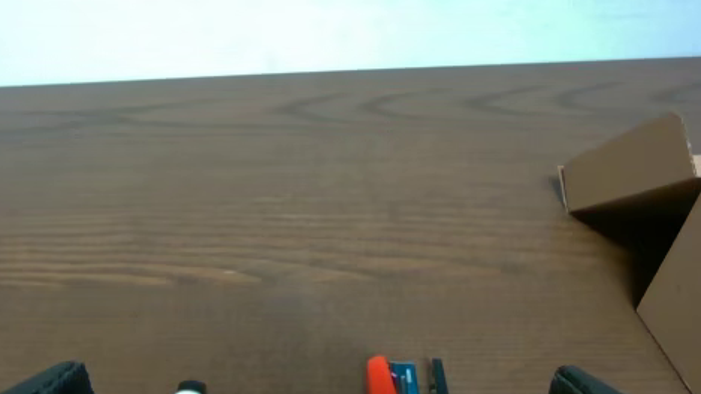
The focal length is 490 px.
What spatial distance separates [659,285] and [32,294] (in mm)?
392

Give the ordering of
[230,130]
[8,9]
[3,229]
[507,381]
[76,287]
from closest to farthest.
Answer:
[507,381]
[76,287]
[3,229]
[230,130]
[8,9]

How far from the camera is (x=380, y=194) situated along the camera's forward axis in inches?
15.71

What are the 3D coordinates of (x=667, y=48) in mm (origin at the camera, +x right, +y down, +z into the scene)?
(372, -174, 607)

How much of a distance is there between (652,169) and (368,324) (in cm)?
18.3

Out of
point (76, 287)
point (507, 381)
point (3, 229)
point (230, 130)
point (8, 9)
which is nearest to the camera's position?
point (507, 381)

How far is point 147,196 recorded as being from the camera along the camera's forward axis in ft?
1.32

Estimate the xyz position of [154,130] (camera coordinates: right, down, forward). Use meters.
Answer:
(-0.204, -0.069, 0.493)

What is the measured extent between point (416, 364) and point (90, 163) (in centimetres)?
35.5

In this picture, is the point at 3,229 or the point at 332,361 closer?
the point at 332,361

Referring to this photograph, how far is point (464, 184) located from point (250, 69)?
0.31m

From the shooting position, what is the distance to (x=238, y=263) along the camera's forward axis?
336 mm

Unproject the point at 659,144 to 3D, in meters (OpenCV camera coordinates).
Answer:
(0.168, -0.028, 0.278)

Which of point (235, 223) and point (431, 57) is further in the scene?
point (431, 57)

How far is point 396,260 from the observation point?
33.9cm

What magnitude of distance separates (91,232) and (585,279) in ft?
1.17

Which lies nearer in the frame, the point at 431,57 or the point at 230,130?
the point at 230,130

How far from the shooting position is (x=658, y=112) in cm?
50.7

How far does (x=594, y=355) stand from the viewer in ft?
0.91

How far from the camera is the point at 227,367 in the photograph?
0.879 feet

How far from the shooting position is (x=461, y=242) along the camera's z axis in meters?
0.35

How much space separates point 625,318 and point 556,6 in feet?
1.30

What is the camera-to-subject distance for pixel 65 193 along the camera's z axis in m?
0.40
